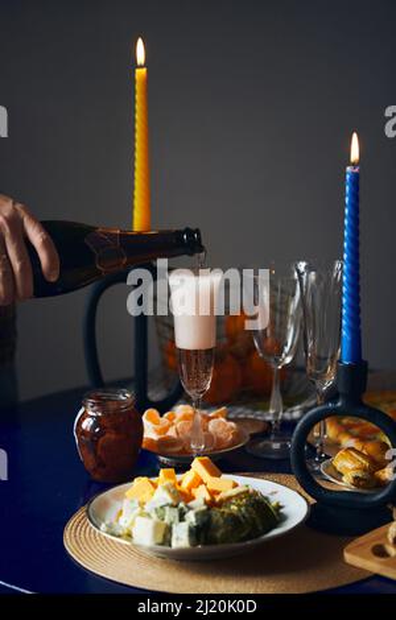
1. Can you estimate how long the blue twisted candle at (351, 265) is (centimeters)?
approximately 25 cm
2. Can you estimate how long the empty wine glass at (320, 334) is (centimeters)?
approximately 27 cm
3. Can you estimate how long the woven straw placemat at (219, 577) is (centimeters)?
approximately 32 cm
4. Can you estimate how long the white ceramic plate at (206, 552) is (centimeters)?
approximately 24 cm
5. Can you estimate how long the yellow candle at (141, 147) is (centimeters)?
approximately 24 cm
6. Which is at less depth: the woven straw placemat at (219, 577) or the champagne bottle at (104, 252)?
the woven straw placemat
